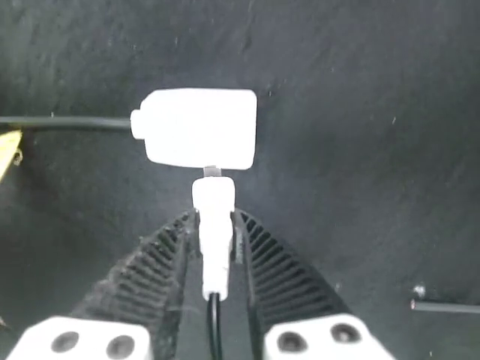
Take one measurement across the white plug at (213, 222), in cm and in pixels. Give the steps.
Physical span ≈ 4.2 cm
Edges: (213, 177), (213, 292)
Span in pixels = 292 - 177 = 115 px
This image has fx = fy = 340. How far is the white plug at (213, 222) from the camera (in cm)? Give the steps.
Depth = focal length * physical span / span in pixels = 340 * 4.2 / 115 = 12.4 cm
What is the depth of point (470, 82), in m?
0.150
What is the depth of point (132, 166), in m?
0.179
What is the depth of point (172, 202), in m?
0.189
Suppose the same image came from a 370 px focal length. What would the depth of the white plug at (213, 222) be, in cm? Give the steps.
Depth = focal length * physical span / span in pixels = 370 * 4.2 / 115 = 13.5 cm
